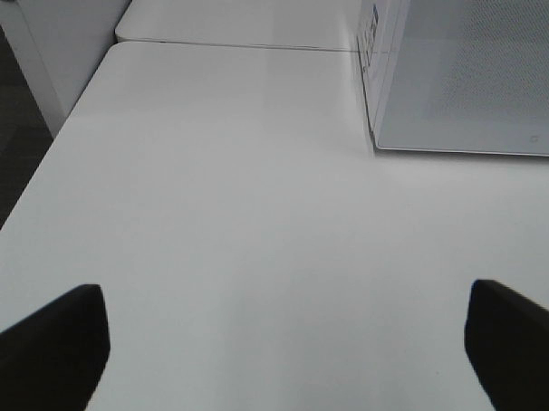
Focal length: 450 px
**Q: in the gripper frame, how should the end effector translate to align with the microwave at pixel 480,73?**
Shift it 7.7 in right and 1.1 in up.

